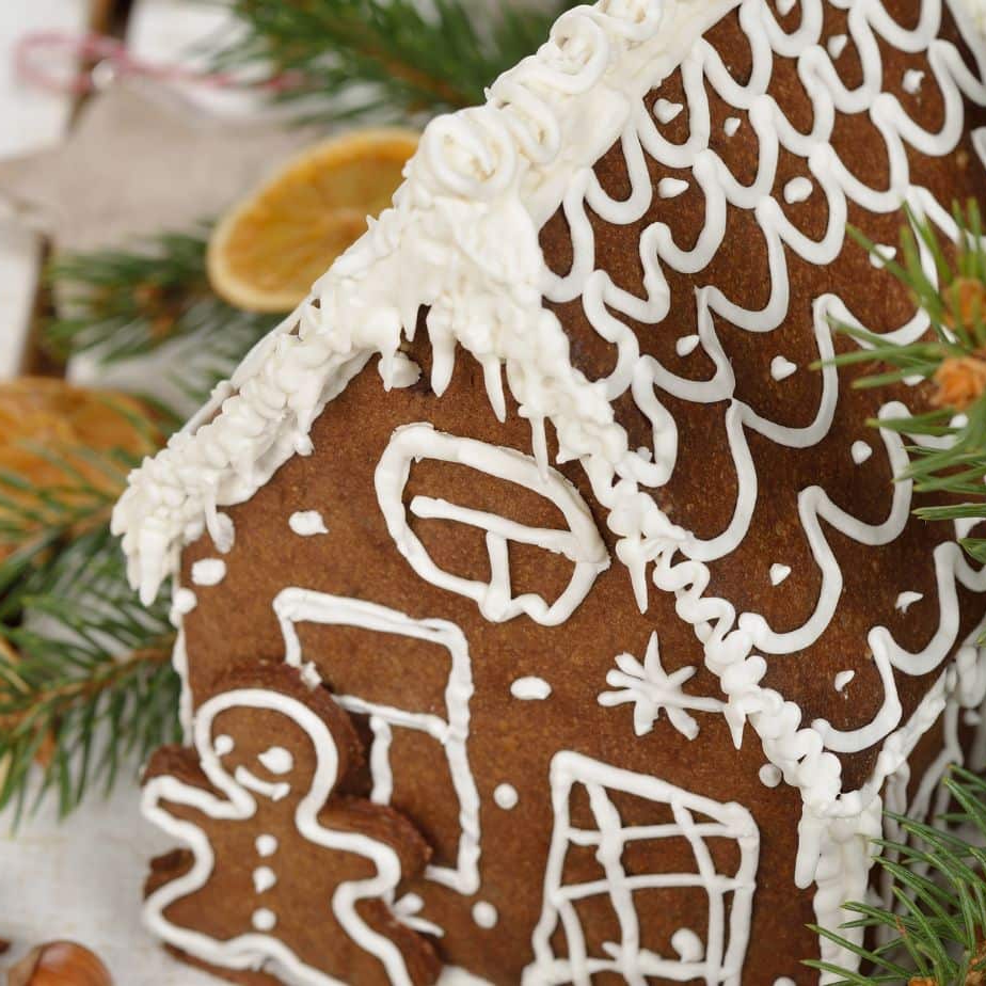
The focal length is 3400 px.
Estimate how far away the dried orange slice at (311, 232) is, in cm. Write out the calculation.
Opposite edges: (398, 130), (234, 307)
True size: about 4.9 cm
Size in the image = sqrt((398 - 234)^2 + (307 - 130)^2) = 241 px
Distance from the camera = focal length * true size / size in the image = 3400 * 4.9 / 241 = 69.1 cm
